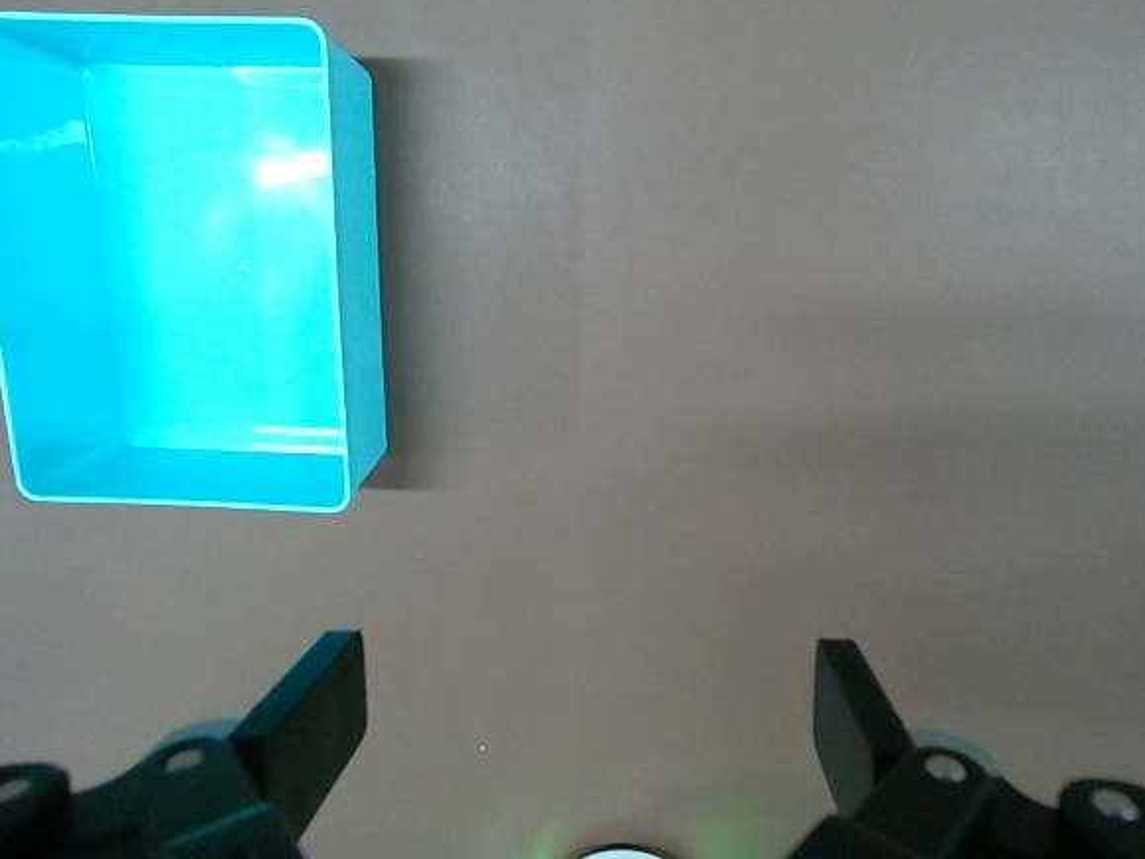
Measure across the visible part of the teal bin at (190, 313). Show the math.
Real size ~ 32.6 cm
Opposite edges: (192, 16), (192, 503)
Size in pixels = 503 - 16 = 487 px
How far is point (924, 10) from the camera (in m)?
0.55
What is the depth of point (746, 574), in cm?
64.0
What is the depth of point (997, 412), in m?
0.60
